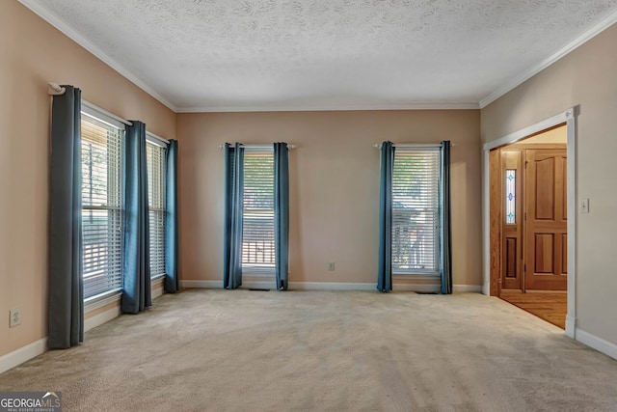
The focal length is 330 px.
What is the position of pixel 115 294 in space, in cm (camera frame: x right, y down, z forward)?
(-212, 97, 362)

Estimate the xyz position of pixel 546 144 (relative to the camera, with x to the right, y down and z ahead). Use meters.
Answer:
(3.59, -0.93, 4.98)

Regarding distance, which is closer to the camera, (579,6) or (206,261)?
(579,6)

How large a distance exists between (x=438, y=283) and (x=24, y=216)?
15.8 feet

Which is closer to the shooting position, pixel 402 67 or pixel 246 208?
pixel 402 67

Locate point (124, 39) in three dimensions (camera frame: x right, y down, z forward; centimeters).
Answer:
(-172, -156, 309)

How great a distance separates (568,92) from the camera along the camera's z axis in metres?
3.15

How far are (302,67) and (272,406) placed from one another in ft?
10.5

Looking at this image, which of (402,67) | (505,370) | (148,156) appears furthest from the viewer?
(148,156)

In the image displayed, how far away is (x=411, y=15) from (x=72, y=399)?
3.60 m

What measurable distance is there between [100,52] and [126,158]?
1.09 m

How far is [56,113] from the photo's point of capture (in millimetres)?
2744

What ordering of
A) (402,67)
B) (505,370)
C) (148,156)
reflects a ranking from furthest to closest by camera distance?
(148,156) > (402,67) > (505,370)

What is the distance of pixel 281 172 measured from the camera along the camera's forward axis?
4.88 m

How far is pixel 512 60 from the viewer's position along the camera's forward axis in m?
3.45

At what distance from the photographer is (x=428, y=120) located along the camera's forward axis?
16.2 feet

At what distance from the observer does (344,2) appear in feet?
8.23

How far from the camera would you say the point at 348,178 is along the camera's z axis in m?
4.98

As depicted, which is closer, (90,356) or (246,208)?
(90,356)

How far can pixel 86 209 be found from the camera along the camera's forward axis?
320cm

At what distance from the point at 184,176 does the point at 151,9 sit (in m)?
2.83

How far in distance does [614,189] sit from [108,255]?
4742 millimetres

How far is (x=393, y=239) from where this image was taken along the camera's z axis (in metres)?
4.93
